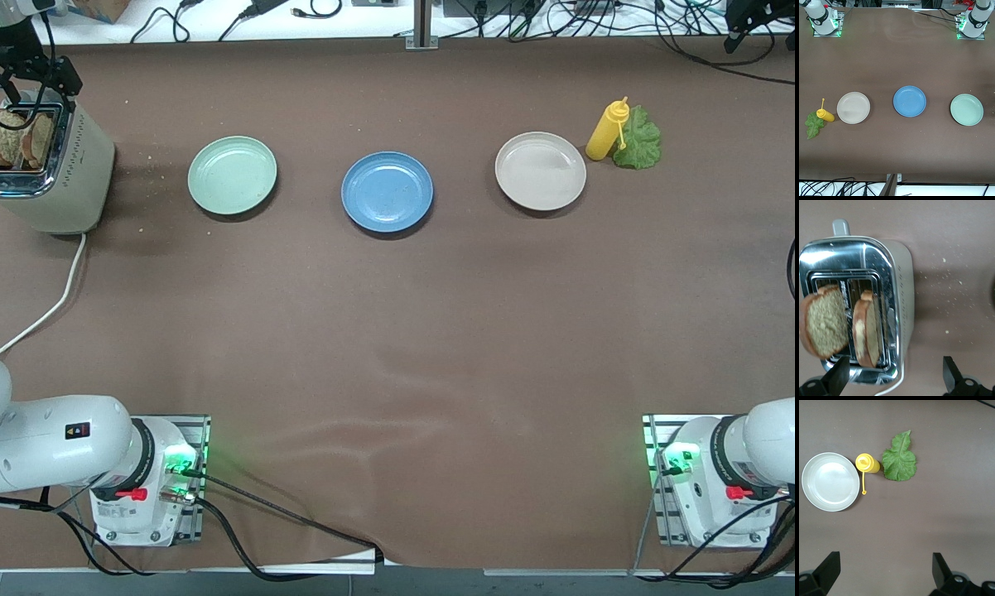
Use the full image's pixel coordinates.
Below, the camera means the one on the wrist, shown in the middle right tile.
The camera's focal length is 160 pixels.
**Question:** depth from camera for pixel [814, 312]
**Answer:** It's roughly 21.9 cm from the lens.

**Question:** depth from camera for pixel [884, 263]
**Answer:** It's roughly 20.5 cm from the lens.

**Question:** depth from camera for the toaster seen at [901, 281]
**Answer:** It's roughly 24.6 cm from the lens.

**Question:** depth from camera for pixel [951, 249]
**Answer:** It's roughly 34.4 cm from the lens.

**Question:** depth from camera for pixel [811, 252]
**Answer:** It's roughly 22.4 cm from the lens.

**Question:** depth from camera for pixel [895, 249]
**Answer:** It's roughly 25.1 cm from the lens.

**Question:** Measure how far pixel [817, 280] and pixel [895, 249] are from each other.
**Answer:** They're about 12.6 cm apart.

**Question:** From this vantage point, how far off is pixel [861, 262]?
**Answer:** Around 21.0 cm.

